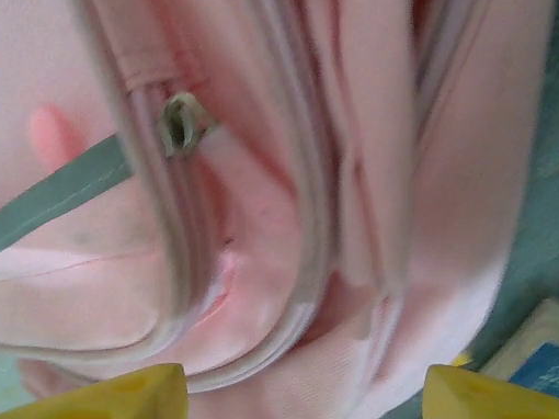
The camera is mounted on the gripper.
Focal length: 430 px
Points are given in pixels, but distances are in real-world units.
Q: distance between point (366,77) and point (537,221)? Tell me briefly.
Looks like 8.5 centimetres.
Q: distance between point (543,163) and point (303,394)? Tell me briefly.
Looks like 10.0 centimetres.
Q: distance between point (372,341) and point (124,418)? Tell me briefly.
Looks like 6.4 centimetres.
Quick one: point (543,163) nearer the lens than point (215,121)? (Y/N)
N
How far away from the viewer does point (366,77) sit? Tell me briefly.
Around 8.6 centimetres.
